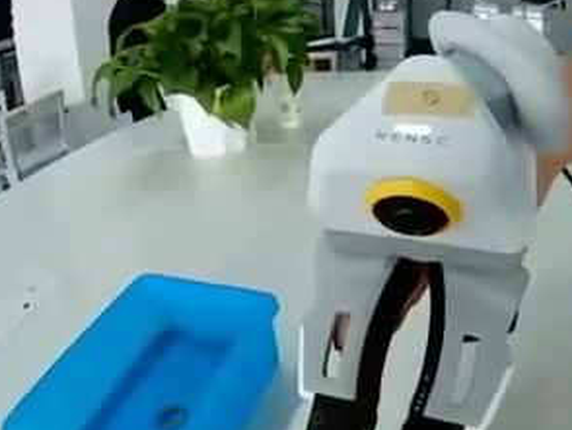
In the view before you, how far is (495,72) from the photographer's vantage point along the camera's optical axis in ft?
0.349

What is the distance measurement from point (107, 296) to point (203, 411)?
0.236m

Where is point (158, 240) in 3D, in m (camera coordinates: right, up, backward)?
(-0.152, -0.026, -0.473)

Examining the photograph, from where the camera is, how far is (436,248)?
13.4cm

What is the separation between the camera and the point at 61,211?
632mm

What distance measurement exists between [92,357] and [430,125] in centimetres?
25.7

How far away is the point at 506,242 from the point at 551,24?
21.362ft

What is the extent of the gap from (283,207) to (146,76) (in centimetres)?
34.1

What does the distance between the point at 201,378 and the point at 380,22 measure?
21.552 feet

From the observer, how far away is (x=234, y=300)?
0.267 meters

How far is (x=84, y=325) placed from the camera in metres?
0.340

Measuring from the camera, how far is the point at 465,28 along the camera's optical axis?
0.109 meters

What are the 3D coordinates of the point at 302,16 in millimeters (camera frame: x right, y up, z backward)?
(16, 343, -651)

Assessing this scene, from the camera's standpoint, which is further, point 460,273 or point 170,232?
point 170,232

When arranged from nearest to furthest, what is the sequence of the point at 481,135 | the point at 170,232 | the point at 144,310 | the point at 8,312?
the point at 481,135 < the point at 144,310 < the point at 8,312 < the point at 170,232

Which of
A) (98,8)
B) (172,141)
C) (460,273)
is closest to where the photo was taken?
(460,273)

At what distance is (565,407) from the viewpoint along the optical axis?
190 millimetres

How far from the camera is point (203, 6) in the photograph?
2.092 feet

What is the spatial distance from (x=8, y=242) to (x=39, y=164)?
1.939 metres

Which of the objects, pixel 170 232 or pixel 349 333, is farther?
pixel 170 232

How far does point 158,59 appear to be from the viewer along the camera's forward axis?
61.8cm

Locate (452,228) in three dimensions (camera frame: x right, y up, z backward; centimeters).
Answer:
(4.9, -0.3, -11.4)

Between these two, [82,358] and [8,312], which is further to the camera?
[8,312]
